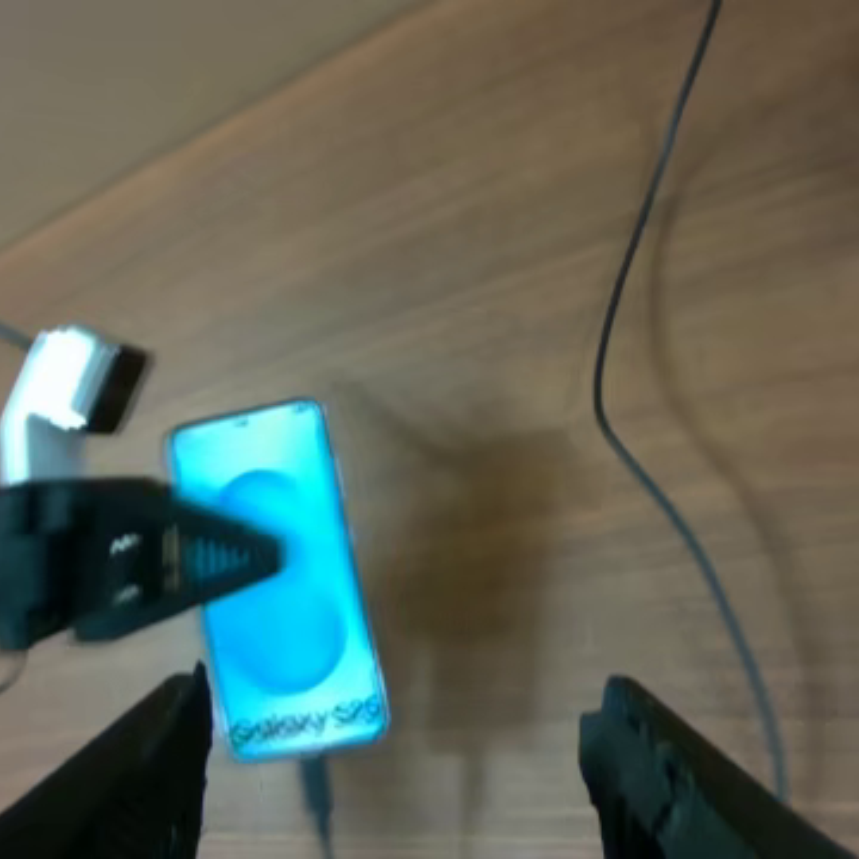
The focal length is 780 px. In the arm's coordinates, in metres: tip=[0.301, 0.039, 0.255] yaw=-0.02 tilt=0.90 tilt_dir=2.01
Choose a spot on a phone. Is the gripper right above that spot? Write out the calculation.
Phone: pixel (254, 464)
Going straight down, the gripper lands at: (723, 708)
Offset right in the image ≈ -0.154 m
Offset up in the image ≈ 0.095 m
Image right, in the arm's axes = (cos(yaw), sin(yaw)) = (cos(-0.02), sin(-0.02)) = (1.000, -0.020)
Image up, in the arm's axes = (-sin(yaw), cos(yaw)) = (0.020, 1.000)
Move = offset right · image right + offset up · image up = -0.154 · (1.000, -0.020) + 0.095 · (0.020, 1.000) = (-0.152, 0.098) m
Target = tip + move = (0.301, 0.039) + (-0.152, 0.098) = (0.149, 0.137) m
Length of the move = √((-0.152)² + 0.098²) = 0.181 m
Lined up (within 0.02 m)? 0.181 ≥ 0.02, so no
